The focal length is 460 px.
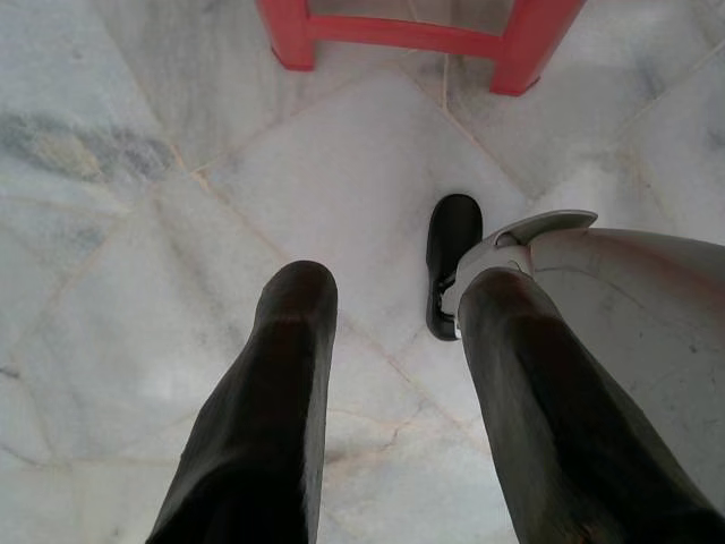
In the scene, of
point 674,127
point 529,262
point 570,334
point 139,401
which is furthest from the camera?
point 139,401

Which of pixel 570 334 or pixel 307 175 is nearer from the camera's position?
pixel 570 334

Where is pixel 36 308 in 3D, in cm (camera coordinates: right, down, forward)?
(-50.9, 6.1, 69.4)

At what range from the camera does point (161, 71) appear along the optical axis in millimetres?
630

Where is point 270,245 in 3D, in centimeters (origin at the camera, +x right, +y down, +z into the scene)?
(-14.0, -3.4, 65.4)

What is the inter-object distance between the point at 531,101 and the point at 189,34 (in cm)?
47.1

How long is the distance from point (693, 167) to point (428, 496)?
1.959ft

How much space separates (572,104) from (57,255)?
76.7cm

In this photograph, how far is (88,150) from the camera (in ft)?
2.141

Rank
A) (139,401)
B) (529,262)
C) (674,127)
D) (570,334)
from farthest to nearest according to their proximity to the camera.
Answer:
(139,401) → (674,127) → (529,262) → (570,334)

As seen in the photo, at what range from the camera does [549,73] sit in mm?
598

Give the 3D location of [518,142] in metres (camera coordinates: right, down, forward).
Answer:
(0.201, -0.170, 0.612)

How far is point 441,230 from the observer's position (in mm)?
612

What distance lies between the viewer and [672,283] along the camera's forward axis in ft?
0.482

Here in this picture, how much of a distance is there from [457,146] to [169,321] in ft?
1.602

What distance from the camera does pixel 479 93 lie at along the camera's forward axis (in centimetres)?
60.6

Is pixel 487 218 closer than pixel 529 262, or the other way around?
pixel 529 262

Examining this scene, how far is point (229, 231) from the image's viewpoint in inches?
25.80

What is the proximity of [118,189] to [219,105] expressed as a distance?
0.193 m

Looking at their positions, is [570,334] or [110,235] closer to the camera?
[570,334]

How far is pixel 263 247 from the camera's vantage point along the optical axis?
0.655m

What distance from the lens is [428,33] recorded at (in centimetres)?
48.4

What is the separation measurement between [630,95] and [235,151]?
53.6 centimetres
